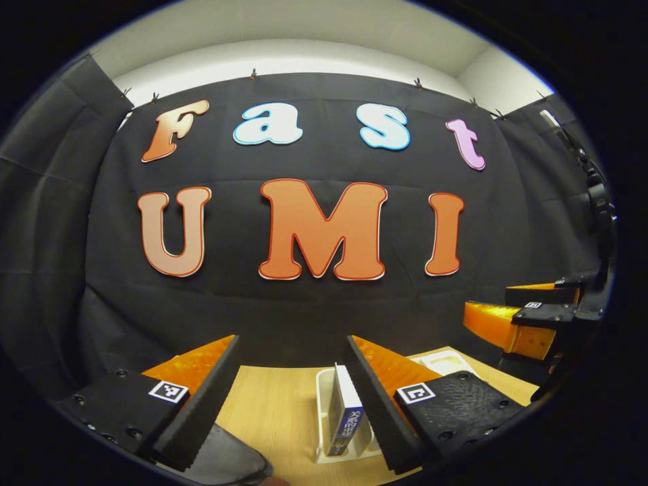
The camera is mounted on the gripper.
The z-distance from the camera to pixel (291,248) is 52.5 cm.
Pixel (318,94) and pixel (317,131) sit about 19.1 cm from each other.
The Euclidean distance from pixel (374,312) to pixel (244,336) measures 38.0 cm.
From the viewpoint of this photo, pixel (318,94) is 55.2 cm away.
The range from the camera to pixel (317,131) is 54.9 cm.
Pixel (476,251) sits 59.6 cm from the camera.
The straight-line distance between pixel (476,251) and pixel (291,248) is 59.9 cm.
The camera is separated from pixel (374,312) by 57.9 cm.
